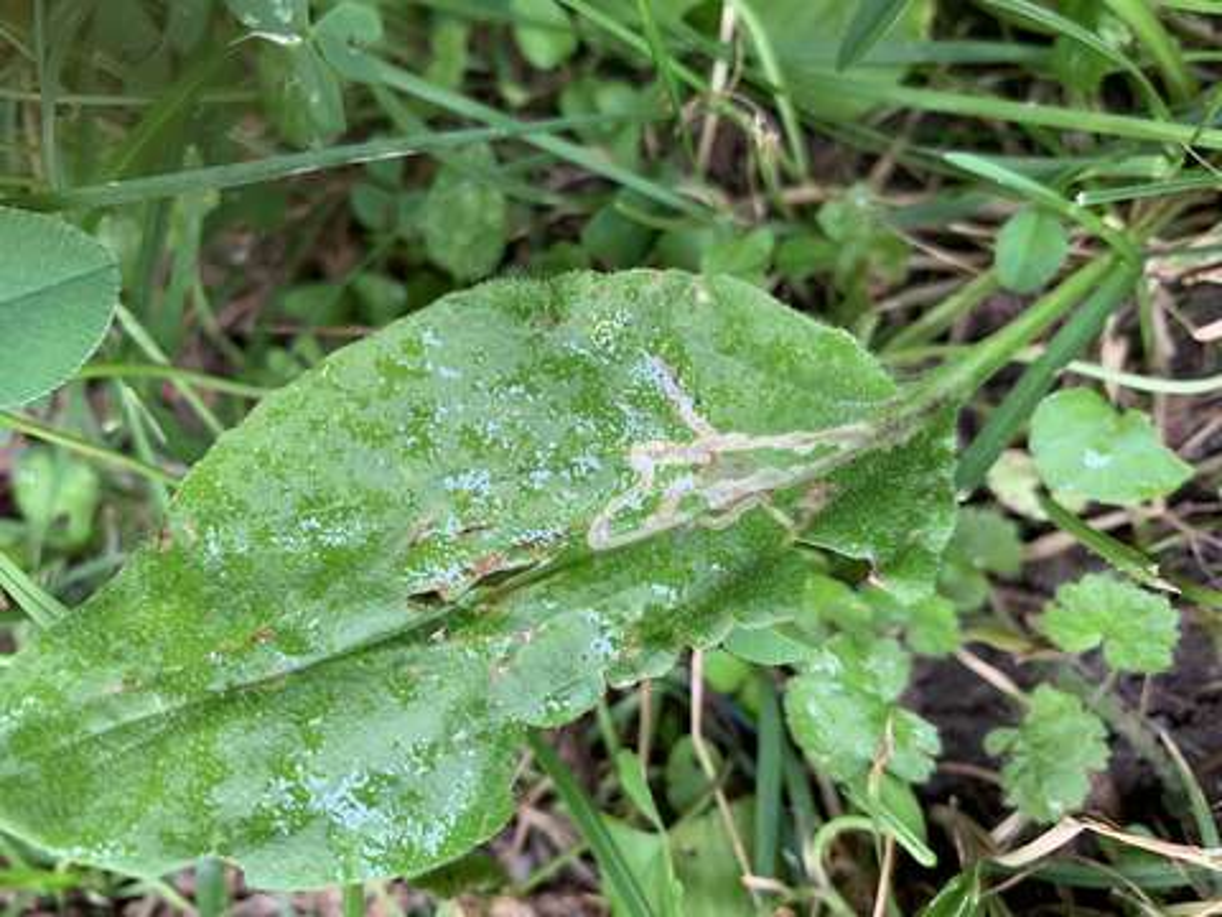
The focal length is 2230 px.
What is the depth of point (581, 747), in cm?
26.0
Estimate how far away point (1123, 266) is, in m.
0.237
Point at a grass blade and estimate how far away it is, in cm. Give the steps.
Pixel: (286, 166)
Opposite edges: (6, 202), (617, 120)
Apparent size = √((617 − 6)² + (202 − 120)²) = 616 px
Actual size ≈ 6.2 cm
Depth = focal length × actual size / apparent size = 2230 × 6.2 / 616 = 22.4 cm
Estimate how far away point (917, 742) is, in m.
0.237
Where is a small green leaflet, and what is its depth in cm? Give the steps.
Pixel: (1101, 449)
Opposite edges: (1032, 421), (1179, 485)
Apparent size = √((1179 − 1032)² + (485 − 421)²) = 160 px
Actual size ≈ 1.7 cm
Depth = focal length × actual size / apparent size = 2230 × 1.7 / 160 = 23.7 cm
